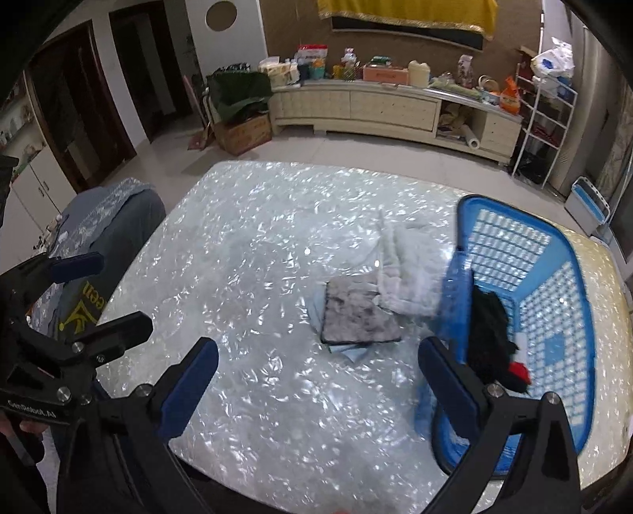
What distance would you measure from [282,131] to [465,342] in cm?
191.2

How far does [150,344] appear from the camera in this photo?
293 mm

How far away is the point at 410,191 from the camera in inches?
17.29

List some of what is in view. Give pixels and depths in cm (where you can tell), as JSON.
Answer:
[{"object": "black cloth", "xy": [488, 332], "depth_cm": 19.4}, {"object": "blue plastic lattice basket", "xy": [554, 276]}, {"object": "pale blue cloth", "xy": [347, 351], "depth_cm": 26.9}, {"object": "folded grey cloth", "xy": [355, 312], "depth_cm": 28.9}, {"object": "white fluffy towel", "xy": [408, 268], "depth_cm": 30.6}]

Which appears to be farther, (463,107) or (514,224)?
(463,107)

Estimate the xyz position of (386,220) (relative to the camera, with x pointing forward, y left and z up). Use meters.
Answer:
(0.395, -0.116, 0.082)

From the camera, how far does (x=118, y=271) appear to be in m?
0.532

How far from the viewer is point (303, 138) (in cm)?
152.5

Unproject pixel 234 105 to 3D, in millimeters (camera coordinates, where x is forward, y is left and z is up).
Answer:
(1095, 475, 931)

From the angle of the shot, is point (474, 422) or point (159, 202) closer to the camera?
point (474, 422)

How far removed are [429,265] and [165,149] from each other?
264.9 cm

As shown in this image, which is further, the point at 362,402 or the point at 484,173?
the point at 484,173

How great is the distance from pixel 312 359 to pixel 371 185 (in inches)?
13.68

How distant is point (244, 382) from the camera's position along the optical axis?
262mm

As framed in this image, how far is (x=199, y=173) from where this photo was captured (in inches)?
56.50

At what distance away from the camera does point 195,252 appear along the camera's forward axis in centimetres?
39.1

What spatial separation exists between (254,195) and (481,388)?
0.483m

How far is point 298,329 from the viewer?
0.978 feet
